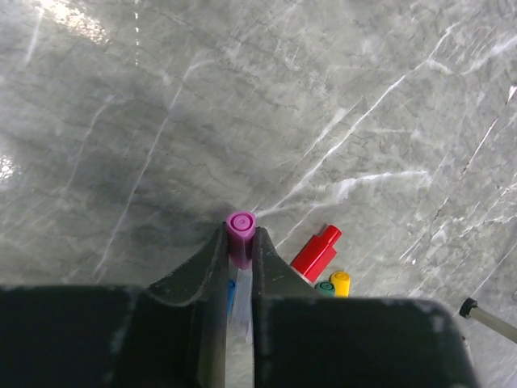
If the robot picked up the pink cap near <241, 226> and carried it to the yellow cap near <340, 282>, would that object end up farther from the camera or closer to it than where it started?
Answer:
farther
Does going left move the gripper toward the red cap near <317, 252>?
Answer:
nope
The yellow cap near <340, 282> is fixed in place; which horizontal direction should the pink cap near <241, 226> be shifted to reach it?
Answer:
right
